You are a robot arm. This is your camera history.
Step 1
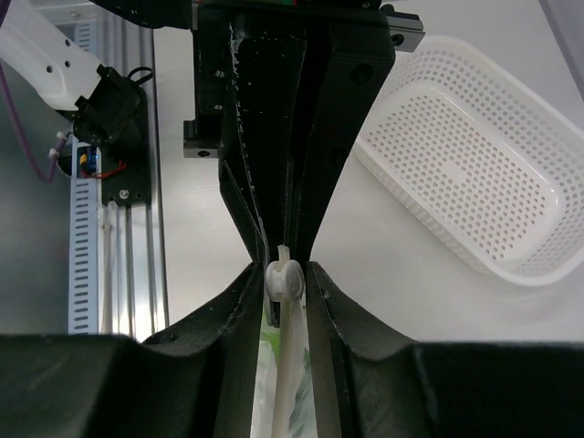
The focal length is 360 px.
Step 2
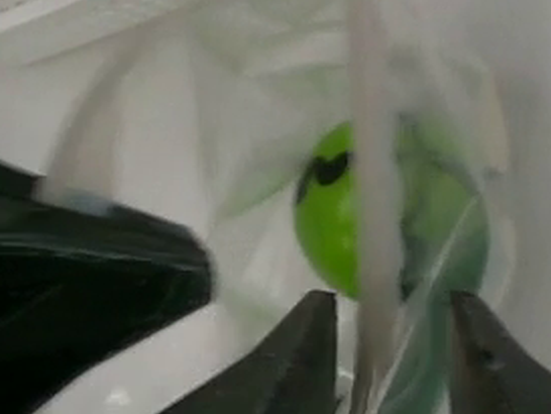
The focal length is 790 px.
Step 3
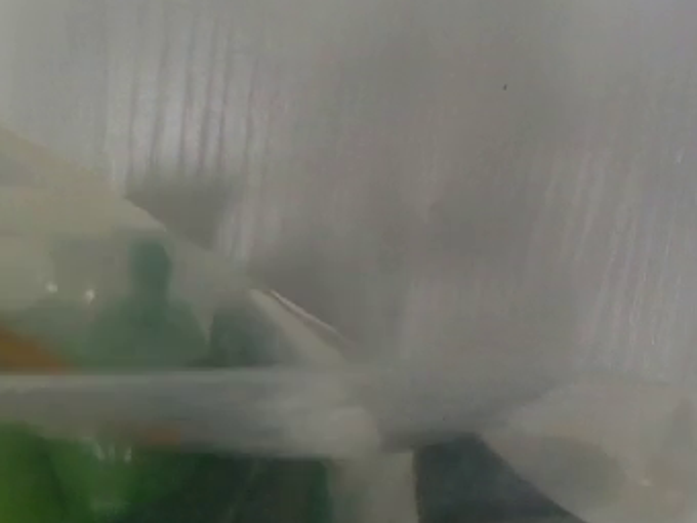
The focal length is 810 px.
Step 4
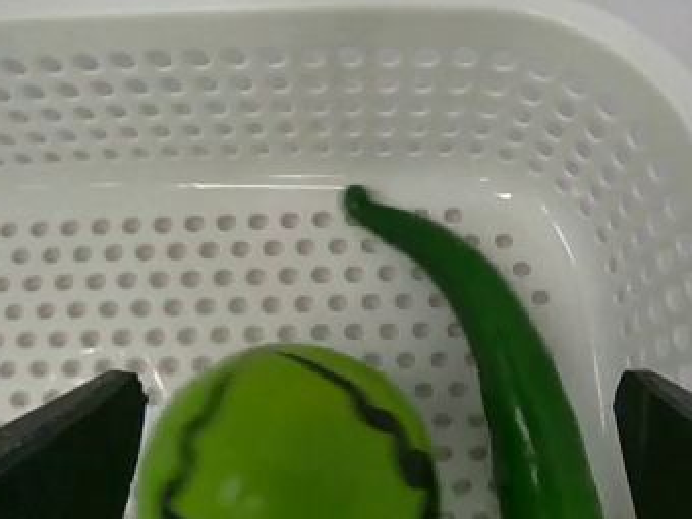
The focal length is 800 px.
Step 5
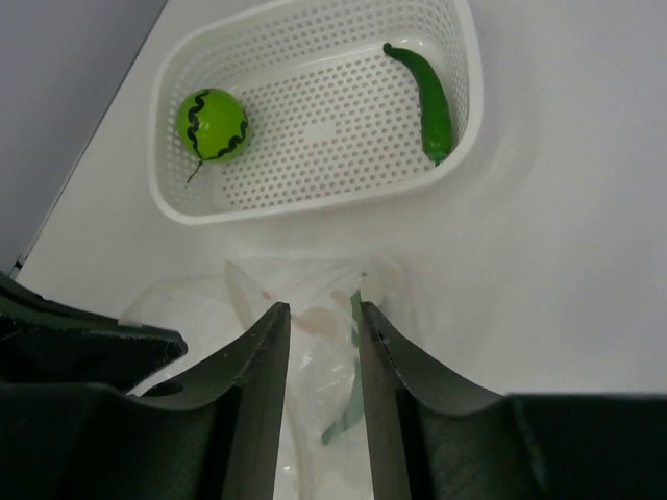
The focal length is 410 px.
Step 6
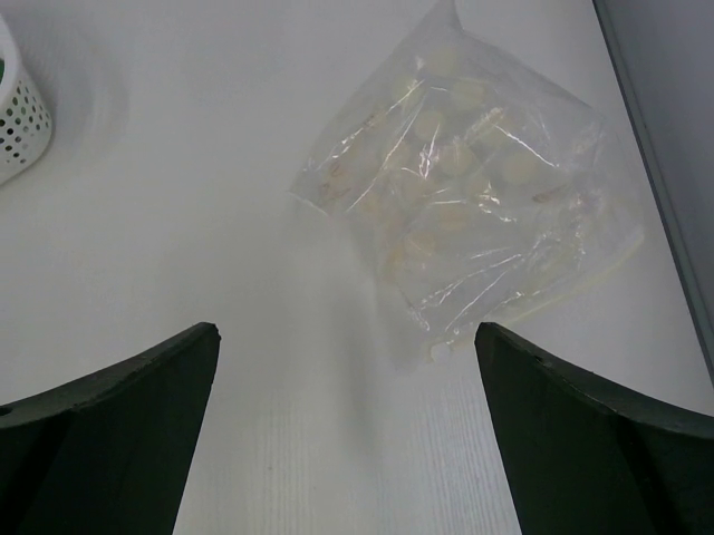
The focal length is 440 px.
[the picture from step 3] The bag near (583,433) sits 15.7cm from the camera.
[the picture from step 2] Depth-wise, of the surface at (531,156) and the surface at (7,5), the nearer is the surface at (531,156).
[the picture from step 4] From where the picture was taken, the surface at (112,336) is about 29.1cm away.
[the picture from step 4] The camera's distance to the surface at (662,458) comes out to 12.3cm.
